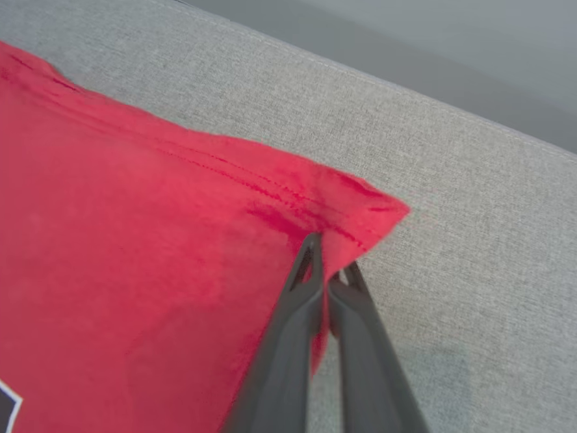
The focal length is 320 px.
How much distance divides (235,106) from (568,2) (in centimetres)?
26.4

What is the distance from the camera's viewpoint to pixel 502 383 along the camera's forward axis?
157 millimetres

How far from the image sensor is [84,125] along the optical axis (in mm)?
179

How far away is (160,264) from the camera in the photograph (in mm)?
158

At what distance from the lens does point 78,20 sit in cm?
20.9

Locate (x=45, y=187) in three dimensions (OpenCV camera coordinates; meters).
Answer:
(-0.121, -0.014, 0.166)

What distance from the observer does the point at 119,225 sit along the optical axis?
16.3 cm

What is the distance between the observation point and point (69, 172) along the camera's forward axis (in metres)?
0.17

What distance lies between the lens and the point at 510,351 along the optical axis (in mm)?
159

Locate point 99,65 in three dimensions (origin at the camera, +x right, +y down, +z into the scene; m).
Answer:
(-0.115, -0.092, 0.200)

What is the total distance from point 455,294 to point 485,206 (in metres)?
0.06

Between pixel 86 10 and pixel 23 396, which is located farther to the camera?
pixel 86 10

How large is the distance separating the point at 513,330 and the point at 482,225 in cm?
5.8

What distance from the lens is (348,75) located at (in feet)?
0.65

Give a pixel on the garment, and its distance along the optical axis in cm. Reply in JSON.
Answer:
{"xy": [93, 207], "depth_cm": 16.4}

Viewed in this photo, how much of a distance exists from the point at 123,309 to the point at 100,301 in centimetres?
1.1
